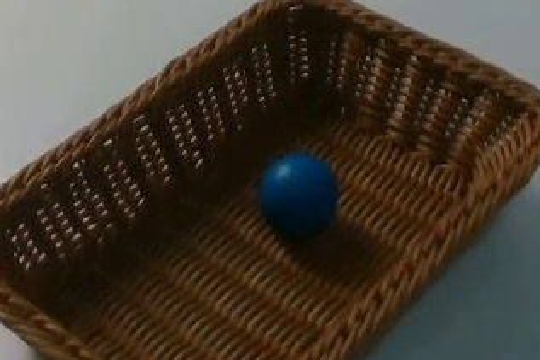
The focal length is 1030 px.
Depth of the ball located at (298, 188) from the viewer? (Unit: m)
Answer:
About 0.544 m
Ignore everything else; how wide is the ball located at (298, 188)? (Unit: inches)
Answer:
About 1.6 in
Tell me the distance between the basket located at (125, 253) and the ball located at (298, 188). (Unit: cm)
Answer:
About 10.2 cm
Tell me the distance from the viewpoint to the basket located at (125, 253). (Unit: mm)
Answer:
About 568 mm
